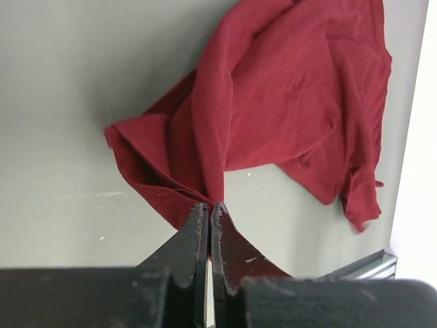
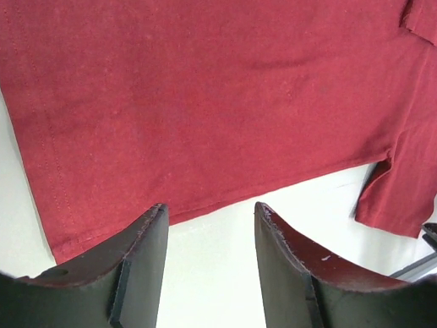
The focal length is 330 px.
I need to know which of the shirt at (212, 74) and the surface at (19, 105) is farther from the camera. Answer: The shirt at (212, 74)
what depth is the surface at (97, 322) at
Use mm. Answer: Roughly 59 millimeters
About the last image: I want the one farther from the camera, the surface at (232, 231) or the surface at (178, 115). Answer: The surface at (232, 231)
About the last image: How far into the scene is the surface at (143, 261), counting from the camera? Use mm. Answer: Roughly 96 millimeters
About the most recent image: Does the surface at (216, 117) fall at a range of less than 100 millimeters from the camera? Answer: Nope
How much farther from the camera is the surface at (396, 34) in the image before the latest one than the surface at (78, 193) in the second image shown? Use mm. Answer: 400 millimeters
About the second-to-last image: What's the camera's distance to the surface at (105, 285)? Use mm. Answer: Roughly 33 millimeters
